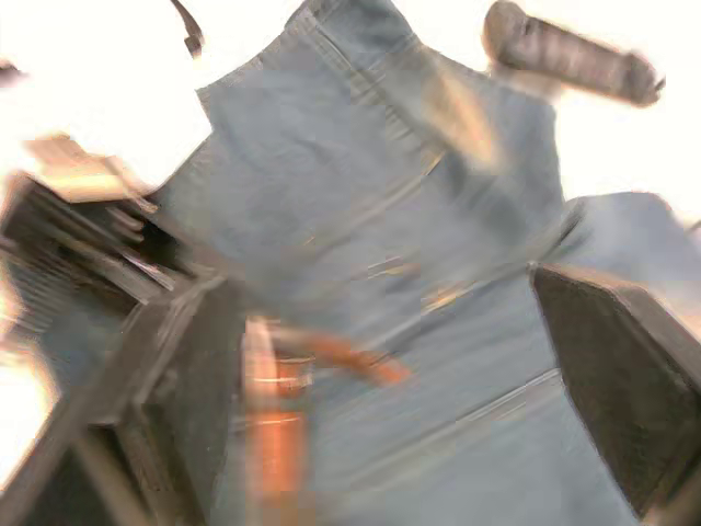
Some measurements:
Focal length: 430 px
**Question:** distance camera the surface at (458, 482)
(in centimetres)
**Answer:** The camera sees the surface at (458, 482) at a depth of 24.0 centimetres.

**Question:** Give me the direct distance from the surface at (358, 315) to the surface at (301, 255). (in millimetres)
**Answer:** A string stretched from the surface at (358, 315) to the surface at (301, 255) would measure 51 millimetres.

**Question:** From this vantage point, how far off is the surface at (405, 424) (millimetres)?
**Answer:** The surface at (405, 424) is at a depth of 244 millimetres.

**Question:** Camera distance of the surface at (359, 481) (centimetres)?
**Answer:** The surface at (359, 481) sits 22.3 centimetres from the camera.

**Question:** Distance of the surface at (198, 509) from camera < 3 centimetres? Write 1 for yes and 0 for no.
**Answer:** 0

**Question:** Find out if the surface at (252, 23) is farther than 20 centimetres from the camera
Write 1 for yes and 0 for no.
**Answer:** 1

